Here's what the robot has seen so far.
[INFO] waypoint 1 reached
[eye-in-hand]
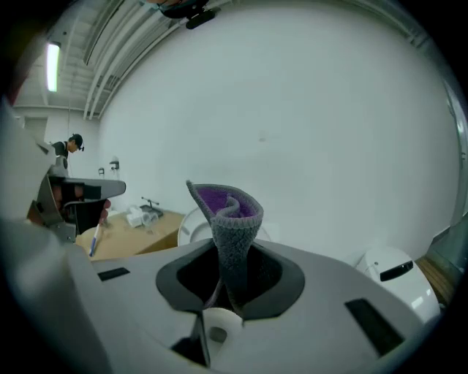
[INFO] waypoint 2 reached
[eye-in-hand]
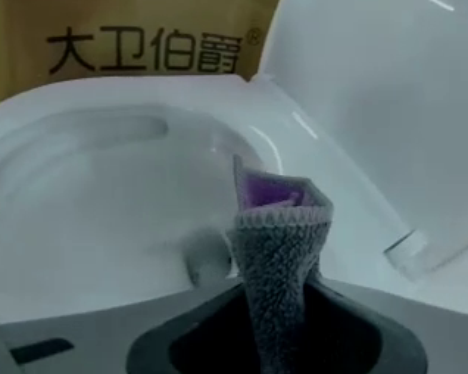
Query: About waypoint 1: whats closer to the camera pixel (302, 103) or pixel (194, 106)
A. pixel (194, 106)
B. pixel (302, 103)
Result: B. pixel (302, 103)
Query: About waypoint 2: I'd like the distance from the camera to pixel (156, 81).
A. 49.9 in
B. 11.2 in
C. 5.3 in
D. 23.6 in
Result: B. 11.2 in
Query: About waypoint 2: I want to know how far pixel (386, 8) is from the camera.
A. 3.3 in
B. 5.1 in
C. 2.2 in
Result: B. 5.1 in
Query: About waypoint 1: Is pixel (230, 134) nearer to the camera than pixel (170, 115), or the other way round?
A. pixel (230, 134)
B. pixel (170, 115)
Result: A. pixel (230, 134)
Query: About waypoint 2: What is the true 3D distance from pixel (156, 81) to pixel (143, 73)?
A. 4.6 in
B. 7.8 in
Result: A. 4.6 in
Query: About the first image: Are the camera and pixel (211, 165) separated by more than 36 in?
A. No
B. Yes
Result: A. No
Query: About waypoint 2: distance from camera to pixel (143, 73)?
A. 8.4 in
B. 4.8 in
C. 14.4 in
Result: C. 14.4 in
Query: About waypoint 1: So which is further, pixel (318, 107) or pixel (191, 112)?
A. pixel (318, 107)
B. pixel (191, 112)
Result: B. pixel (191, 112)
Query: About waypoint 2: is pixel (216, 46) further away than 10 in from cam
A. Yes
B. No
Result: A. Yes
